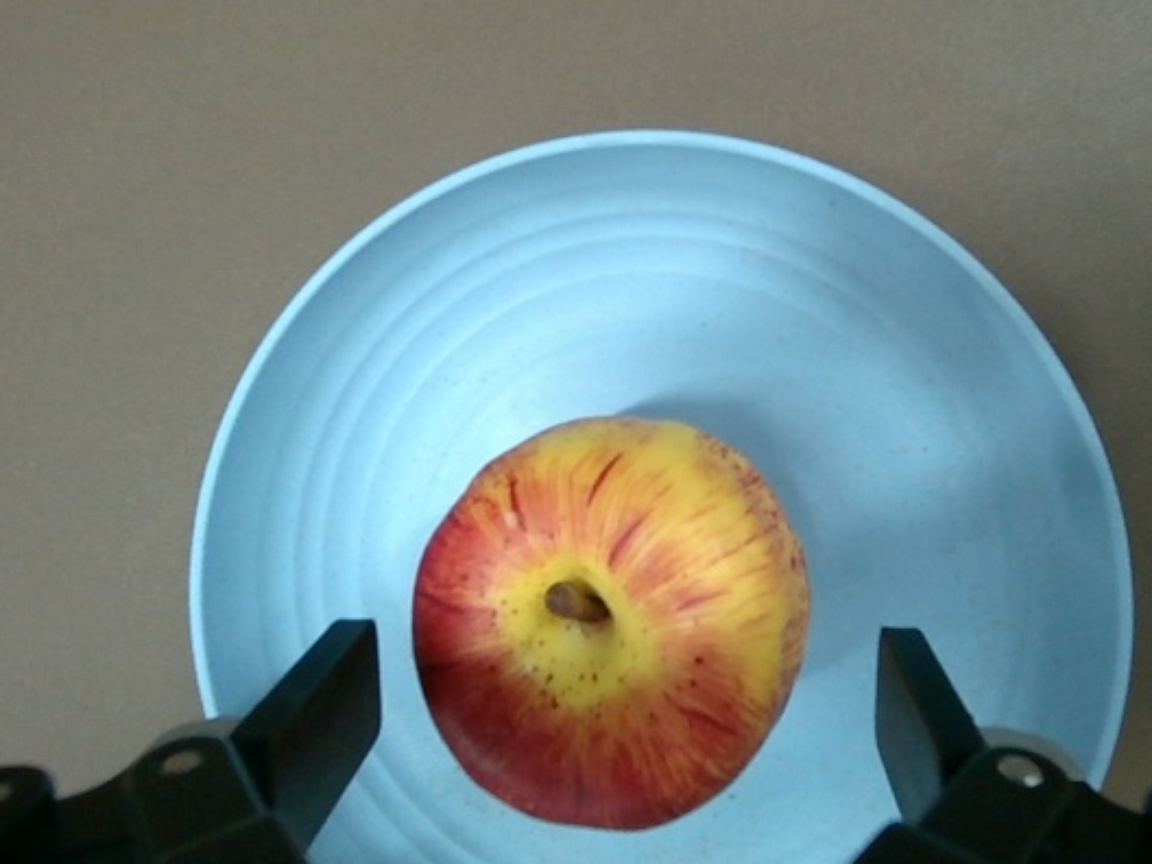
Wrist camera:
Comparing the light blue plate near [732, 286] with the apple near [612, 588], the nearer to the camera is the apple.
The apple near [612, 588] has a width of sixty-eight millimetres.
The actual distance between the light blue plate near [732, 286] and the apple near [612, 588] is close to seventy-eight millimetres.
